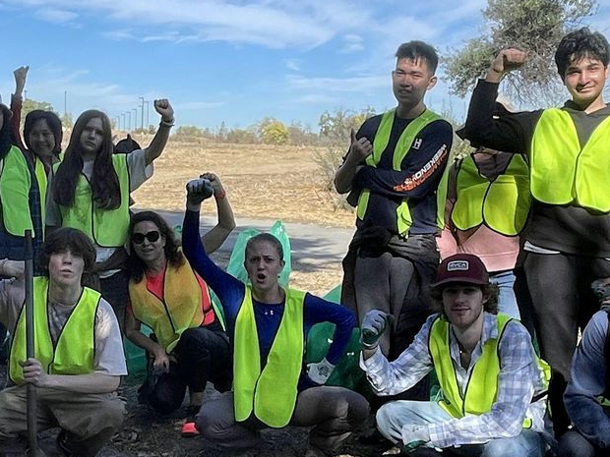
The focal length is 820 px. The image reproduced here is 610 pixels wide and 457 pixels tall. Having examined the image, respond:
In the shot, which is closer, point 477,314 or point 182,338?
point 477,314

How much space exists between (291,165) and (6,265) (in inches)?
899

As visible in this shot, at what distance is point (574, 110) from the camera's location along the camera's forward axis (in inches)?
147

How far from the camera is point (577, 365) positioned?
330 centimetres

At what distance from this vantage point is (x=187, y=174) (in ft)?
75.8

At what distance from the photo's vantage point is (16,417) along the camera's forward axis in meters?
3.39

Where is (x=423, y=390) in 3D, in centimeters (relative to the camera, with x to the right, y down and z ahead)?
(56, 77, 395)

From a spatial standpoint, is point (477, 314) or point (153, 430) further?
point (153, 430)

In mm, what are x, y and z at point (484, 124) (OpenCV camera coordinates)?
(779, -456, 3676)

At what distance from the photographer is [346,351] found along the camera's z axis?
13.3 feet

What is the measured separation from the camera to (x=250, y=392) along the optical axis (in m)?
3.82

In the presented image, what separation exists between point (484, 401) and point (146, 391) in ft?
6.58

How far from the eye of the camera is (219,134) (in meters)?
46.0

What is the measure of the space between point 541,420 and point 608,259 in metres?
0.76

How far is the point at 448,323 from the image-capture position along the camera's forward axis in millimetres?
3580

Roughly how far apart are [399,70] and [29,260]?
6.32 ft

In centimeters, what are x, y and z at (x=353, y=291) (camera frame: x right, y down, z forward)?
(24, 32, 421)

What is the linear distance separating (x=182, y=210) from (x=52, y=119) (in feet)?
35.7

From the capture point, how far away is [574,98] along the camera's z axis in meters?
3.73

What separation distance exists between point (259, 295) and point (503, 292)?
114 cm
